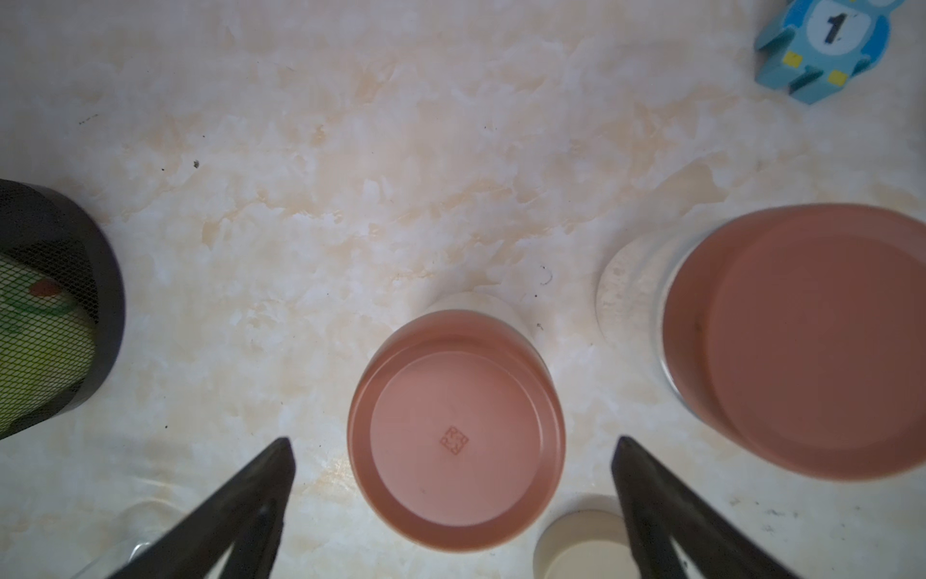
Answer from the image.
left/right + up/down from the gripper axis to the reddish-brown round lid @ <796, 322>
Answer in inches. Right by 4.2in / up by 1.2in.
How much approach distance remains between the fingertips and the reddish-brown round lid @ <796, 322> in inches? 0.9in.
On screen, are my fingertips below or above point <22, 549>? Above.
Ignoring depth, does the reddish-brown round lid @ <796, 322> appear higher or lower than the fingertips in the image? Higher.
